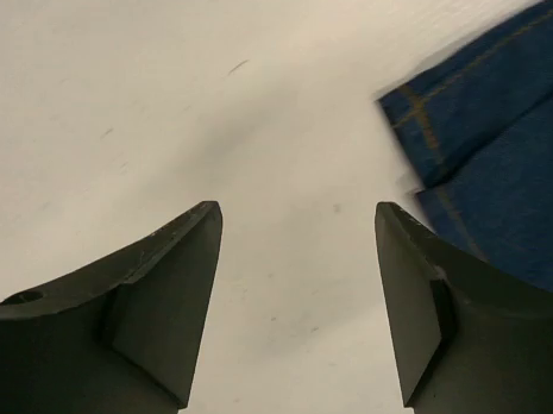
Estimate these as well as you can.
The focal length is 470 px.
lateral correction for the cloth near x=550, y=142: Right
depth at the cloth near x=550, y=142: 21.9 cm
